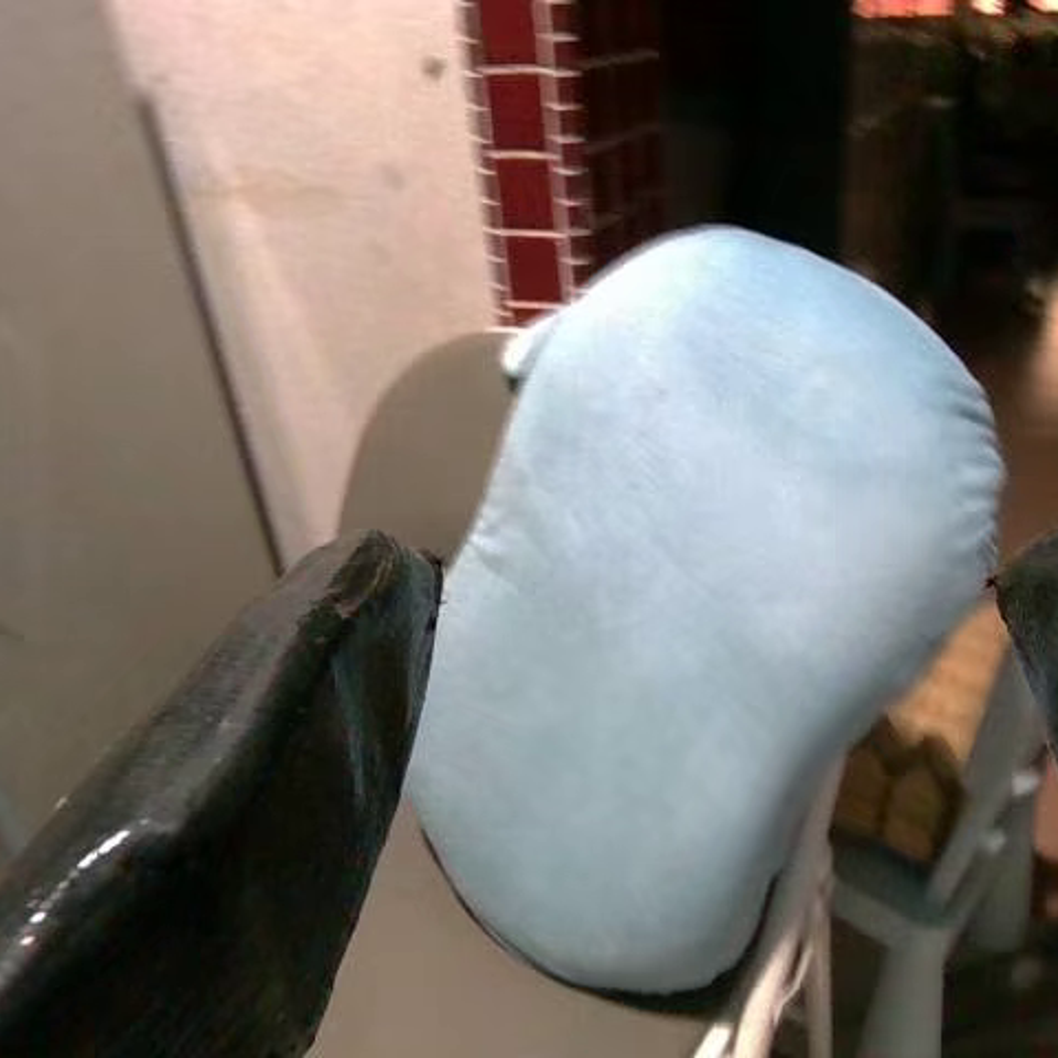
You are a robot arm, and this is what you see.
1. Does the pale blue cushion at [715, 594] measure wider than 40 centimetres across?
no
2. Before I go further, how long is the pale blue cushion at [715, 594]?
46.9 centimetres
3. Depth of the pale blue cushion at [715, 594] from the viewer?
48.7 centimetres
